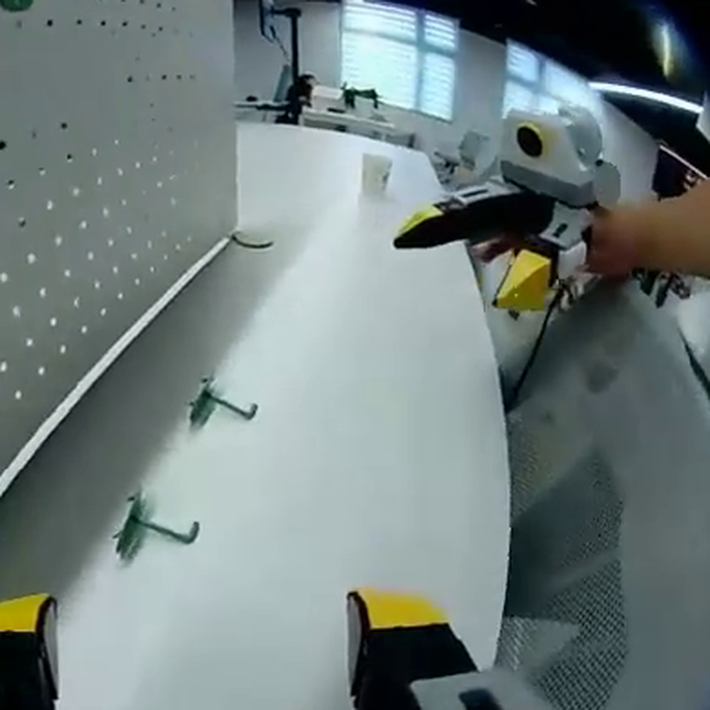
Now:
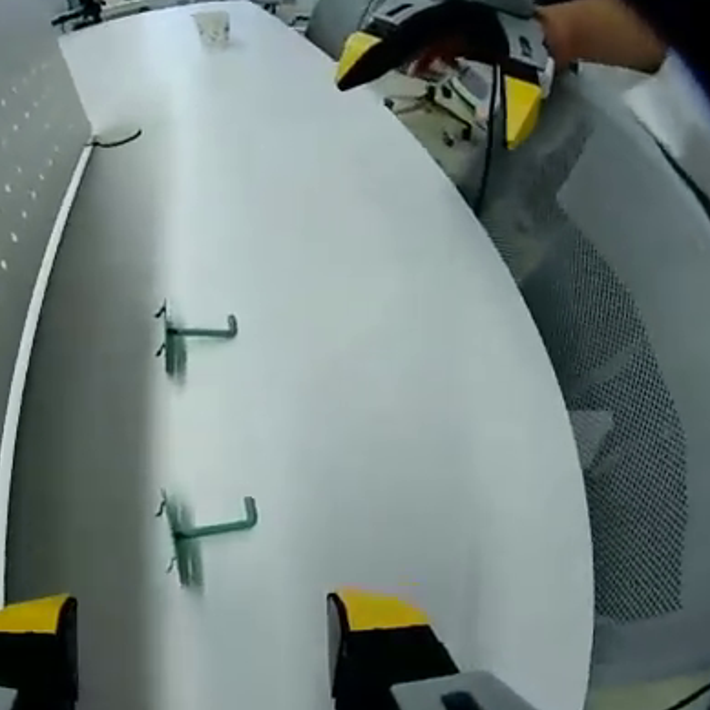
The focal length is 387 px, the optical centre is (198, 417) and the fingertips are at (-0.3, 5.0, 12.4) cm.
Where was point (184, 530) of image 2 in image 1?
[141, 519]
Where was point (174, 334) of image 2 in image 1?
[209, 398]
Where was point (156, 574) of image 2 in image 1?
[104, 534]
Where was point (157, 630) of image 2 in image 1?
[82, 578]
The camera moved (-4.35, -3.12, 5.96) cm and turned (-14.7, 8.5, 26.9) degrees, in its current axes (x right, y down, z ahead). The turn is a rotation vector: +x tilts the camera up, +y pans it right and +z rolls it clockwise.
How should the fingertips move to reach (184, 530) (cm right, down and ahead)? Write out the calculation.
Match in image 1: (141, 519)
Lens distortion: small
With the camera's turn undone = (141, 519) rotated by (14.7, -8.5, -26.9) degrees = (116, 450)
Parallax in y = 450 - 530 = -80 px
Pixels from centre = 450 - 417 = 33 px
Depth = (focal length × move down - pixels from centre × move ahead) / parallax = (387 × (-3.12) - 33 × 5.96) / (-80) = (-1207.44 - 196.68) / (-80) = -1404.12 / (-80) = 17.6 cm
Right of the camera ≈ -0.6 cm
Down from the camera ≈ 5.3 cm
Offset = (right, down, depth) - fingertips = (-0.6, 5.3, 17.6) - (-0.3, 5.0, 12.4) = (-0.3, 0.3, 5.2) cm
Between the fingers? no
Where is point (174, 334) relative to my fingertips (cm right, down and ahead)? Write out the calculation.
Match in image 1: (209, 398)
Lens distortion: small
With the camera's turn undone = (209, 398) rotated by (14.7, -8.5, -26.9) degrees = (118, 309)
Parallax in x = 118 - 174 = -56 px
Pixels from centre = 118 - 198 = -80 px
Depth = (focal length × move right - pixels from centre × move ahead) / parallax = (387 × (-4.35) - (-80) × 5.96) / (-56) = (-1683.45 - (-476.8)) / (-56) = -1206.65 / (-56) = 21.5 cm
Right of the camera = (x - centre x) × depth / focal length = (174 - 198) × 21.5 / 387 = -1.3 cm
Down from the camera = (y - centre y) × depth / focal length = (334 - 417) × 21.5 / 387 = -4.6 cm
Offset = (right, down, depth) - fingertips = (-1.3, -4.6, 21.5) - (-0.3, 5.0, 12.4) = (-1.0, -9.6, 9.1) cm
Between the fingers? no
